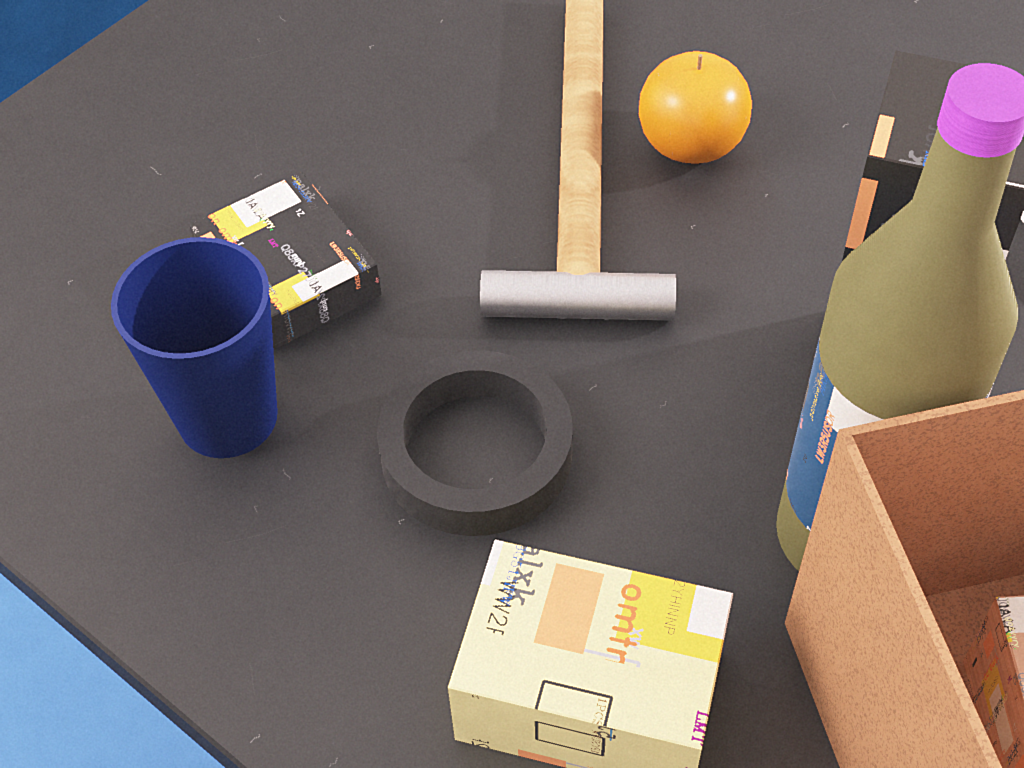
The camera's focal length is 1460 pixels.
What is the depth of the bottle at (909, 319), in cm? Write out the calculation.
Real size ≈ 7.4 cm
Endpoints: (828, 300), (1009, 344)
Size in pixels = √((1009 − 828)² + (344 − 300)²) = 186 px
Depth = focal length × real size ÷ size in pixels = 1460 × 7.4 ÷ 186 = 58.1 cm
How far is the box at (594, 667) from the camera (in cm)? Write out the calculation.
Real size ≈ 11.3 cm
Endpoints: (464, 638), (712, 694)
Size in pixels = √((712 − 464)² + (694 − 638)²) = 254 px
Depth = focal length × real size ÷ size in pixels = 1460 × 11.3 ÷ 254 = 65.0 cm
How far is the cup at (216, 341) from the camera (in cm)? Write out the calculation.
Real size ≈ 11.8 cm
Endpoints: (159, 246), (270, 432)
Size in pixels = √((270 − 159)² + (432 − 246)²) = 217 px
Depth = focal length × real size ÷ size in pixels = 1460 × 11.8 ÷ 217 = 79.4 cm
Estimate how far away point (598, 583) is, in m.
0.675
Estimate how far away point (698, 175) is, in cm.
90.9
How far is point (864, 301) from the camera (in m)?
0.589
